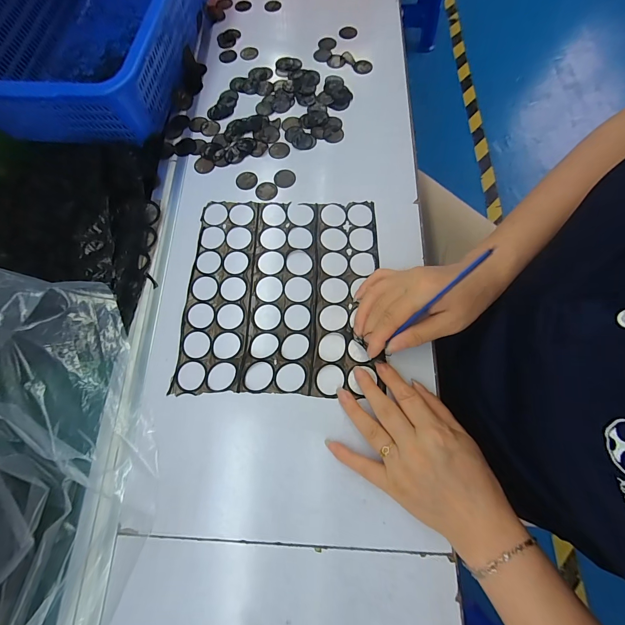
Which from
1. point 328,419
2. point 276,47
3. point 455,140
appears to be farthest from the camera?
point 455,140

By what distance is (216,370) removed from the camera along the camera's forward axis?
1.092ft

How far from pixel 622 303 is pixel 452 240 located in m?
0.36

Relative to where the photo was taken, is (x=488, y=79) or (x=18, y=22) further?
(x=488, y=79)

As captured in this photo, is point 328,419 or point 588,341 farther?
point 328,419

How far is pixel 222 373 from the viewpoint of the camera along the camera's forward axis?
33.2 cm

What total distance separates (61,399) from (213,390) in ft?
0.41

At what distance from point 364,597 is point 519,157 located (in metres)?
1.52

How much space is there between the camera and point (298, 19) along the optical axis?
0.57 meters

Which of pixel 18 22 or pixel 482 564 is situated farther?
pixel 18 22

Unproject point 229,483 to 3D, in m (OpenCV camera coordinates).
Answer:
(-0.081, 0.162, 0.304)

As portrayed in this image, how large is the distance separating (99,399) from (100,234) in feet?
0.74

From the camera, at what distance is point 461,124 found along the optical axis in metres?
1.34

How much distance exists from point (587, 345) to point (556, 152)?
4.828ft

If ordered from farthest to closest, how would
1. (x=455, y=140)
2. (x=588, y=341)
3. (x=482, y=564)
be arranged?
(x=455, y=140) → (x=482, y=564) → (x=588, y=341)

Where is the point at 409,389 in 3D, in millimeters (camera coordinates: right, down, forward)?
(88, 71, 302)

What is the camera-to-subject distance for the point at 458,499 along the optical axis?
257 mm

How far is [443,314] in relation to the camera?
0.951 ft

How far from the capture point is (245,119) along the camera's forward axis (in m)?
0.44

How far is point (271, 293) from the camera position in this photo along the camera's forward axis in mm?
360

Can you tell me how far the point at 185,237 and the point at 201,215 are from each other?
0.03m

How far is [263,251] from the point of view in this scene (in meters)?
0.38

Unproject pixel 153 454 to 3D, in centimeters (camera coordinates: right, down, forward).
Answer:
(-12.4, 11.0, 24.5)
